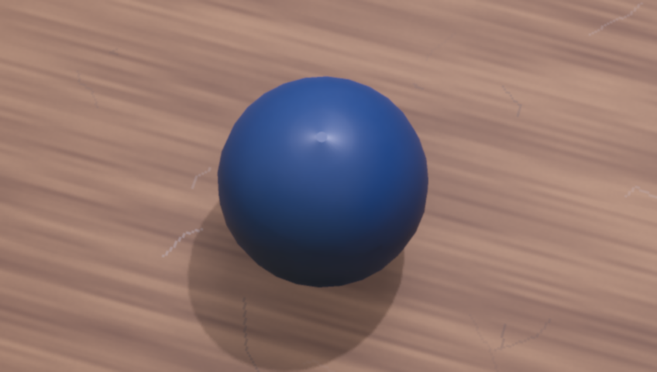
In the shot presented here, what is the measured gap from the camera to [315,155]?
0.56m

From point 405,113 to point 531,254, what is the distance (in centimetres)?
5.6

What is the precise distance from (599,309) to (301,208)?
96mm

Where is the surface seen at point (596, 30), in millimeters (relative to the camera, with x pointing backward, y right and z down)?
(-642, 78, -45)

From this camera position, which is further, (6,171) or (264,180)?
(6,171)

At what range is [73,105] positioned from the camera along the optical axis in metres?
0.63

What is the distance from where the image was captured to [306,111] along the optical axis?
0.57m

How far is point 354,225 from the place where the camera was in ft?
1.86

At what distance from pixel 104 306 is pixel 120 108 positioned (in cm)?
6.1

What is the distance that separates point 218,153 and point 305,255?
67 mm

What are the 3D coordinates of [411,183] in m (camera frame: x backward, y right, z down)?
(-0.576, 0.022, -0.001)

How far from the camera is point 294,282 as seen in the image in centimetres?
58.9

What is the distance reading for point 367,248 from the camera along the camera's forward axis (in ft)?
1.88

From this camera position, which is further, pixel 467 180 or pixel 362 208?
pixel 467 180

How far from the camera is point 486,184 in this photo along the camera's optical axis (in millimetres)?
623

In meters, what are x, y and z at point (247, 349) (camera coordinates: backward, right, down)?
(-0.604, -0.022, 0.045)

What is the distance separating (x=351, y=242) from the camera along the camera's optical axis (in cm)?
57.0

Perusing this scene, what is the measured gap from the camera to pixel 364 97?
22.78 inches

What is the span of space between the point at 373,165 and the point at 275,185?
0.03 metres

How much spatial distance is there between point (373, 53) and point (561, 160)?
0.06 meters
